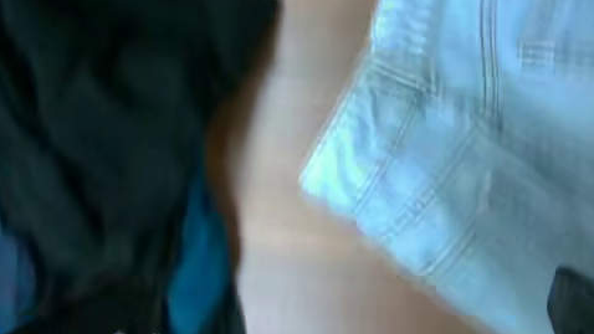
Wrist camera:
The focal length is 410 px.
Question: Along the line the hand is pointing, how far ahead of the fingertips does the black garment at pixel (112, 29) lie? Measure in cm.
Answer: 18.9 cm from the fingertips.

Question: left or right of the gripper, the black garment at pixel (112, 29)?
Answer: Looks like left.

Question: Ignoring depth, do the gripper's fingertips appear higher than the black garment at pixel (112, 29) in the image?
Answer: No.

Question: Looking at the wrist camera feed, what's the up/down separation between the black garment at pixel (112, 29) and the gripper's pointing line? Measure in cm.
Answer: Looks like 2.5 cm up.

